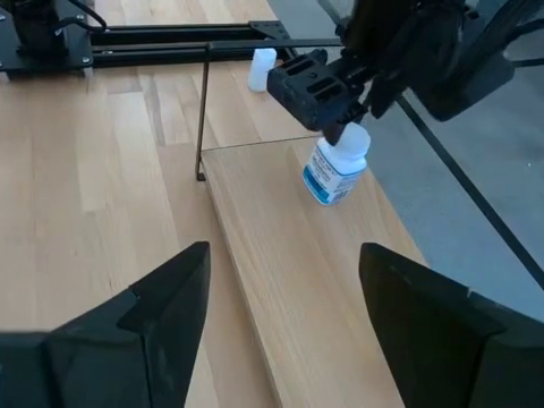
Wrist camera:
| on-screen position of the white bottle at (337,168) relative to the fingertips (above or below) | Above |
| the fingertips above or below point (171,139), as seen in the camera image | Below |
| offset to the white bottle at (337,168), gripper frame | Right: 79 mm, then down: 39 mm, then forward: 254 mm |
